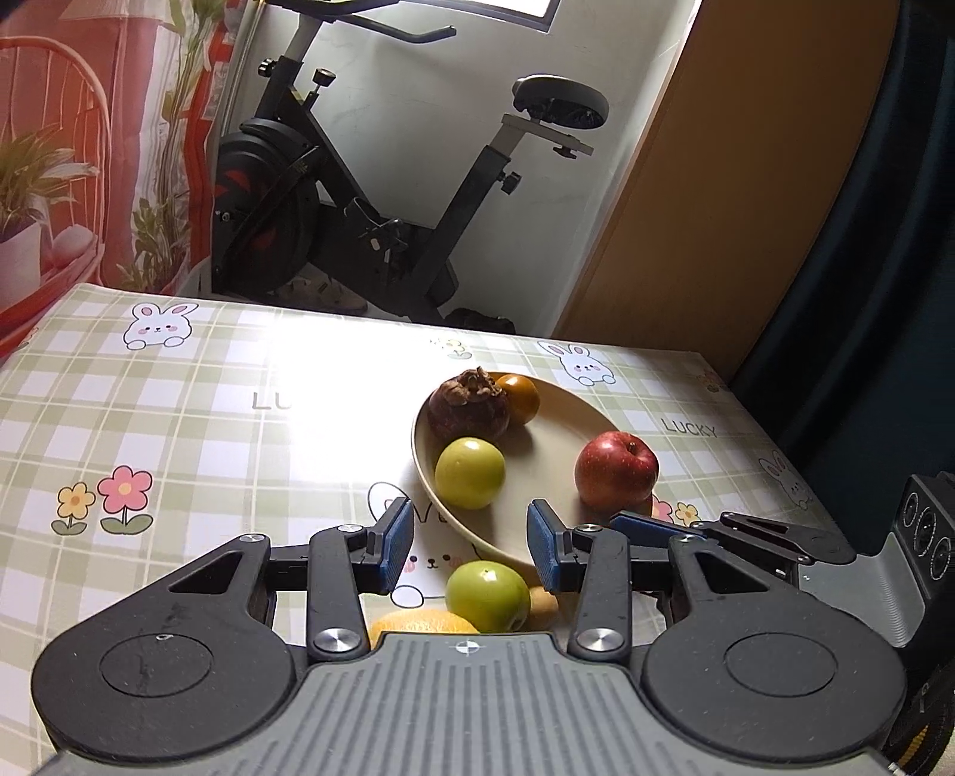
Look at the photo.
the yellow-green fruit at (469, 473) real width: 45 mm.
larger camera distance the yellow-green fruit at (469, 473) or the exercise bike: The exercise bike.
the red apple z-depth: 297 mm.
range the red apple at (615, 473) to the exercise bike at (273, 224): 1072 mm.
